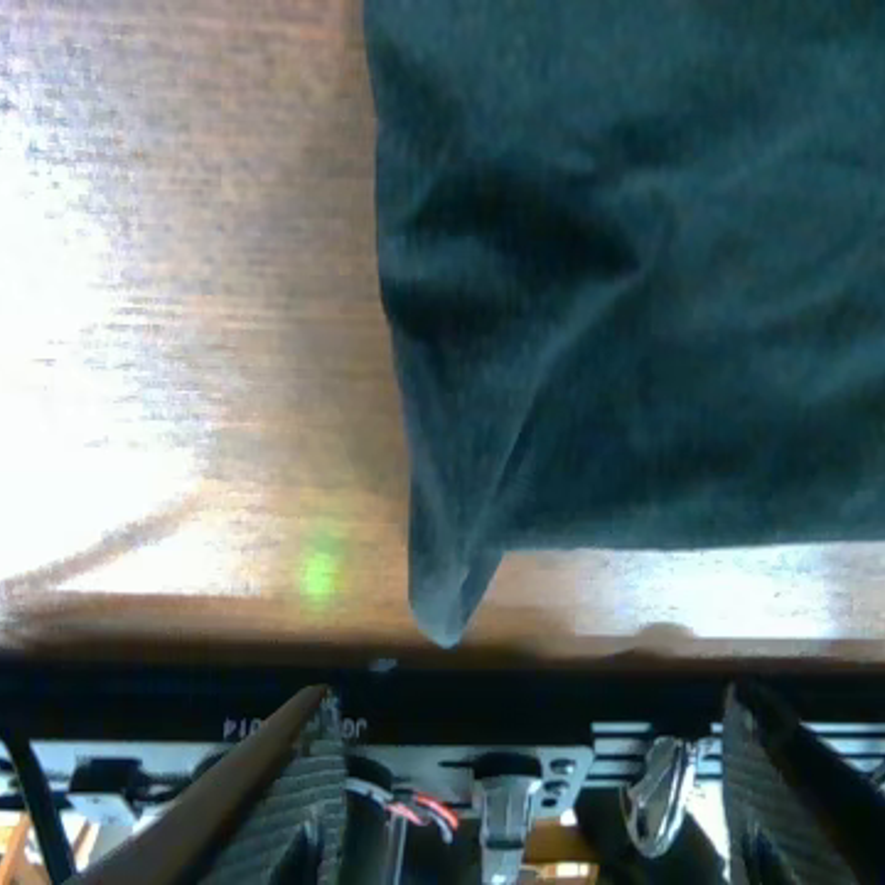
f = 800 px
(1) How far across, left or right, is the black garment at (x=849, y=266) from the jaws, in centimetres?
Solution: Right 6.2 cm
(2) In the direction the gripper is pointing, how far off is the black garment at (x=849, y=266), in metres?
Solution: 0.085 m
